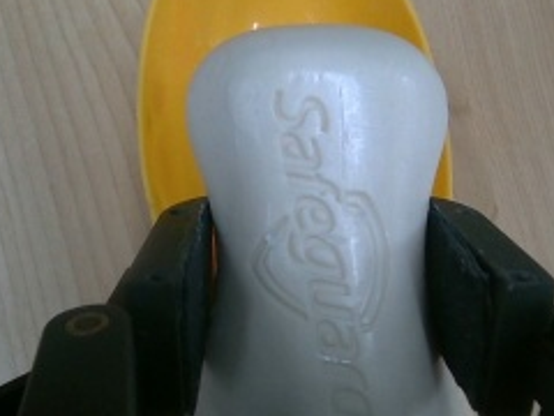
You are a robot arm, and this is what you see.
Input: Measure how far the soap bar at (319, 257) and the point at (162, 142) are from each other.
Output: The soap bar at (319, 257) and the point at (162, 142) sit about 6.8 centimeters from each other.
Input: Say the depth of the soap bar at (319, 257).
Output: The soap bar at (319, 257) appears at a camera distance of 8.0 centimeters.
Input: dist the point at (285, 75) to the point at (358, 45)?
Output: Measured point to point, the point at (285, 75) and the point at (358, 45) are 1.3 centimeters apart.
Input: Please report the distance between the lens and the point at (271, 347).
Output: In this image, the depth of the point at (271, 347) is roughly 8.1 centimeters.
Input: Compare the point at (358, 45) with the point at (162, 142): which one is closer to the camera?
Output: Comparing the point at (358, 45) and the point at (162, 142), the smaller distance from the camera belongs to the point at (358, 45).
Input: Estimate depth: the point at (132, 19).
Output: The camera is separated from the point at (132, 19) by 17.4 centimeters.
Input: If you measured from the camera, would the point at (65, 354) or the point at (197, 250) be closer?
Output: Of the point at (197, 250) and the point at (65, 354), the one nearer the lens is the point at (65, 354).
